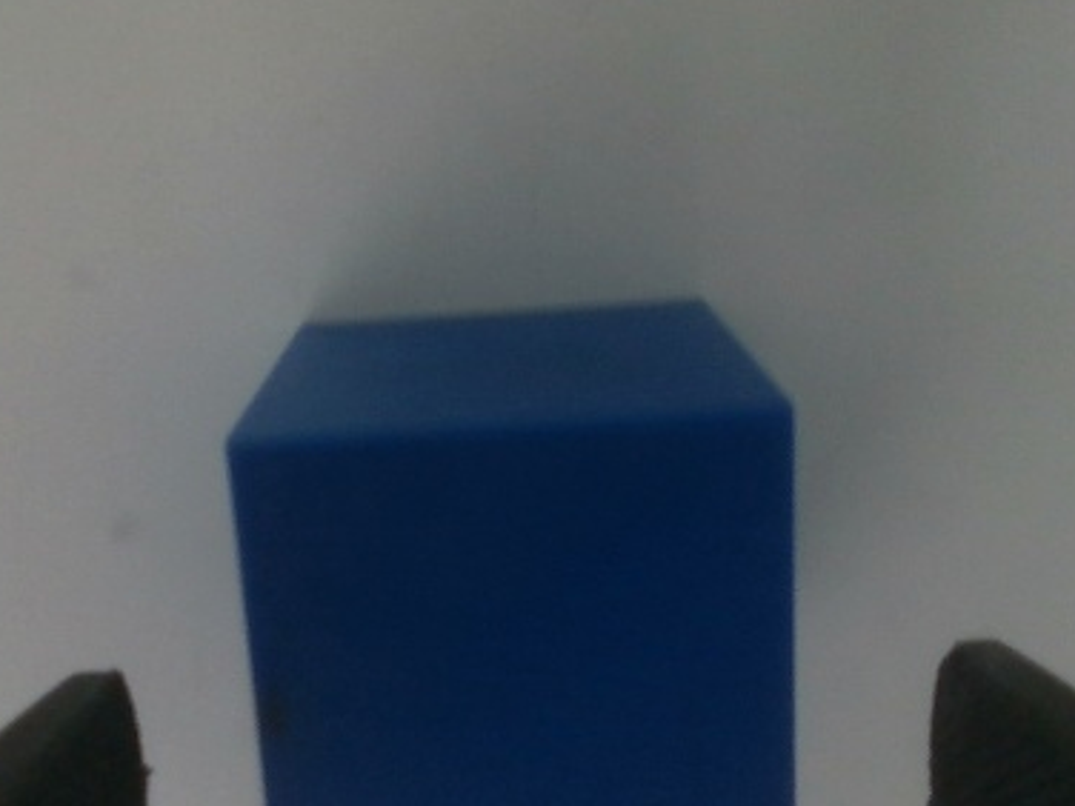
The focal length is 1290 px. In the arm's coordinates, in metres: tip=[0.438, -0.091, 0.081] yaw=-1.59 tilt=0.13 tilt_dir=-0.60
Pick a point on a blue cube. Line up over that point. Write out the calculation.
Blue cube: at (521, 610)
Going straight down, the gripper lands at: (538, 717)
Error right in the image ≈ -0.001 m
Error up in the image ≈ 0.011 m
Image right, in the arm's axes = (cos(yaw), sin(yaw)) = (cos(-1.59), sin(-1.59)) = (-0.019, -1.000)
Image up, in the arm's axes = (-sin(yaw), cos(yaw)) = (1.000, -0.019)
Move = error right × image right + error up × image up = -0.001 × (-0.019, -1.000) + 0.011 × (1.000, -0.019) = (0.011, 0.001) m
Target = tip + move = (0.438, -0.091) + (0.011, 0.001) = (0.449, -0.090) m
Distance to move = √(0.011² + 0.001²) = 0.011 m
Lined up already (within 0.02 m)? 0.011 < 0.02, so yes
